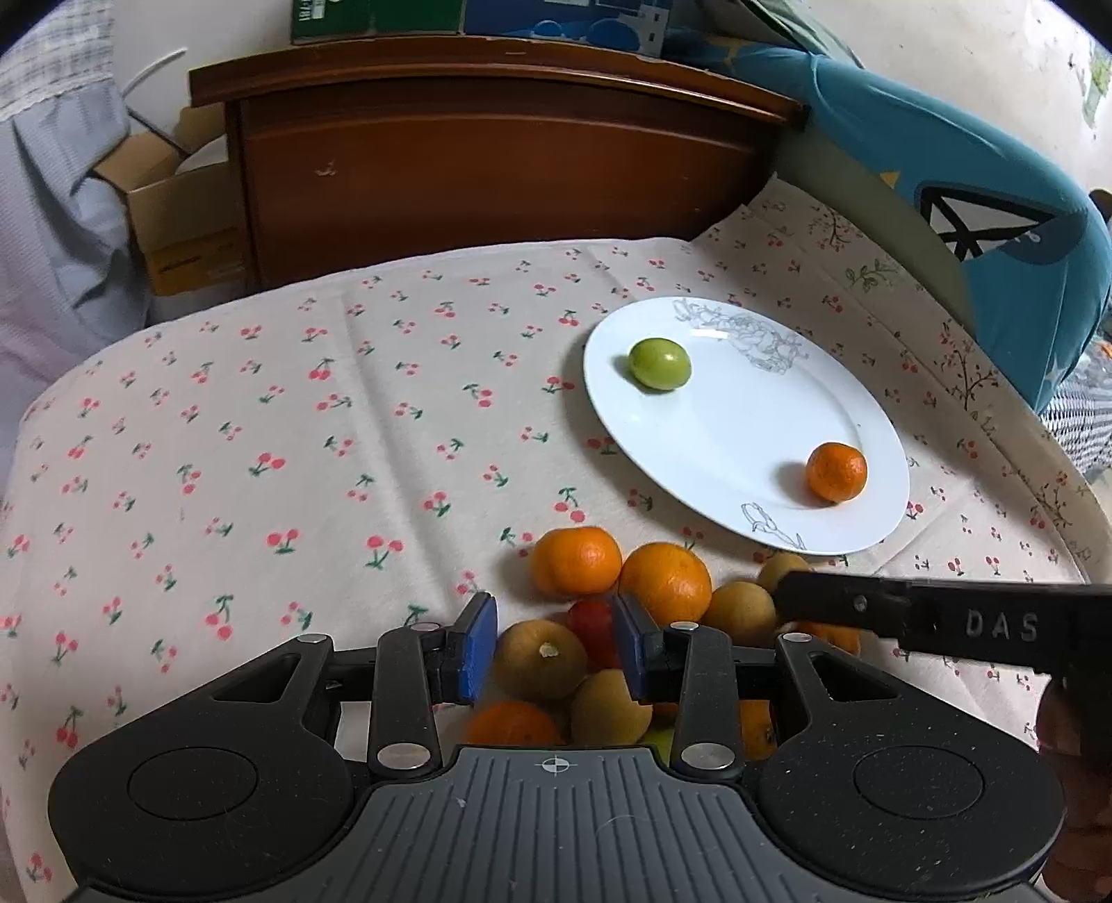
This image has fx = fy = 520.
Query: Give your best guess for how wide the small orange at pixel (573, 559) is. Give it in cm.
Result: 3.2 centimeters
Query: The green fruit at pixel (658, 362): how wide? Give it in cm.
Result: 3.3 centimeters
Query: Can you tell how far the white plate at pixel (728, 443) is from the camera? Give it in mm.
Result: 258 millimeters
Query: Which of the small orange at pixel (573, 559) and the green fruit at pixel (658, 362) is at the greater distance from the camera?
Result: the green fruit
